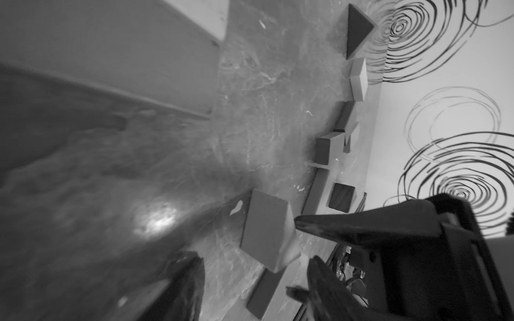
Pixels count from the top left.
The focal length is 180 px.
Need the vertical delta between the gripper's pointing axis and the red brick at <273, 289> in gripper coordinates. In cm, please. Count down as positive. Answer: 6.4
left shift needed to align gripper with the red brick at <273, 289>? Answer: No.
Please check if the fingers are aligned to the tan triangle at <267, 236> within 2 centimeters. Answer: Yes.
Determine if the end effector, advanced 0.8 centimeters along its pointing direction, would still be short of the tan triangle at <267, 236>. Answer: Yes.
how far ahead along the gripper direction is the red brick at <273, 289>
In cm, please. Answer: 2.4
